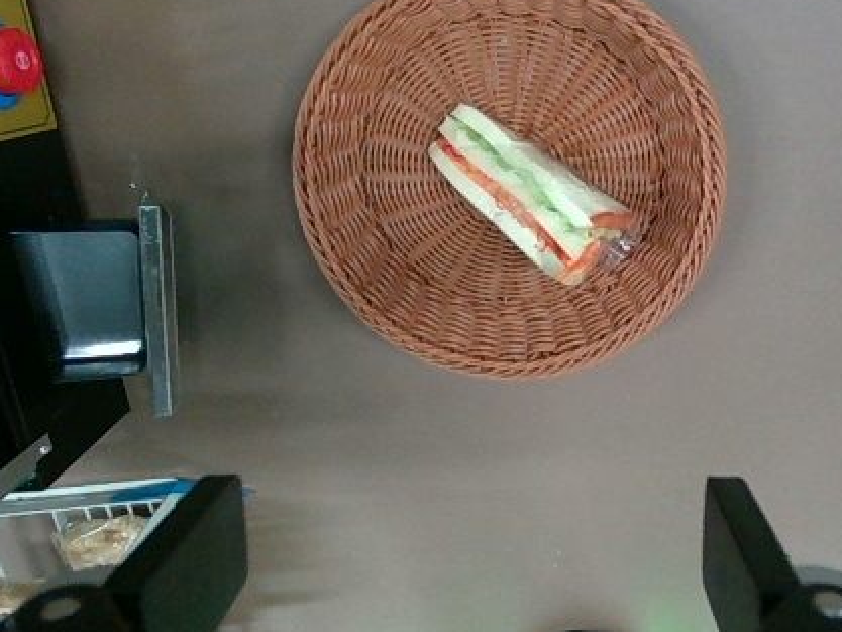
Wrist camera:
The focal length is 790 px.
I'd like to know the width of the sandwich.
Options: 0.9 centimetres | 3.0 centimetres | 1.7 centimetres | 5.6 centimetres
5.6 centimetres

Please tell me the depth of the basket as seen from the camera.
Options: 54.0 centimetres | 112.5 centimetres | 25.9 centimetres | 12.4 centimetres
54.0 centimetres

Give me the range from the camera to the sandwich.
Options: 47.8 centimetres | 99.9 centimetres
47.8 centimetres

